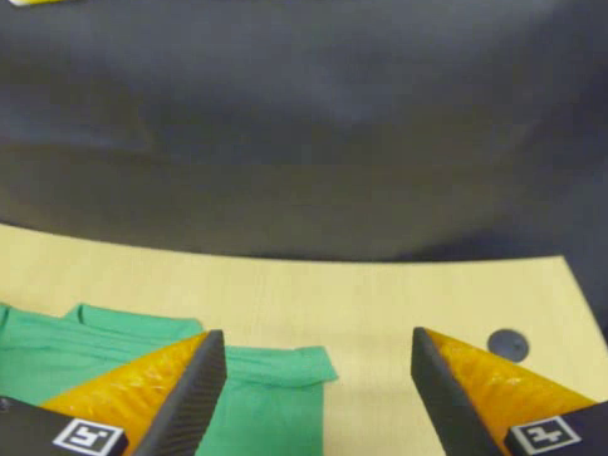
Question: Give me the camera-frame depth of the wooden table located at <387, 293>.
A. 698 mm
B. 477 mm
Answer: B. 477 mm

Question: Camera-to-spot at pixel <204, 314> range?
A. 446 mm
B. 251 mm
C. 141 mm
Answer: A. 446 mm

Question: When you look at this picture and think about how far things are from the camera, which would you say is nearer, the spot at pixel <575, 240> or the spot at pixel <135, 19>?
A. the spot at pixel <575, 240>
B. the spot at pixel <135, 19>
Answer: B. the spot at pixel <135, 19>

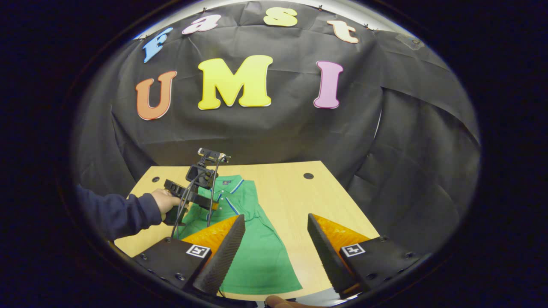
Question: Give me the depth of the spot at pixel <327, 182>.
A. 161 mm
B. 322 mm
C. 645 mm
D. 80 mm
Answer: C. 645 mm

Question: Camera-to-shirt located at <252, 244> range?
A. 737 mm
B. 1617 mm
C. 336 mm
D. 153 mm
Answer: C. 336 mm

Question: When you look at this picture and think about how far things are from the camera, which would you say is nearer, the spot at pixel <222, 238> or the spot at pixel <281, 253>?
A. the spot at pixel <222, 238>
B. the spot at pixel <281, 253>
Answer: A. the spot at pixel <222, 238>

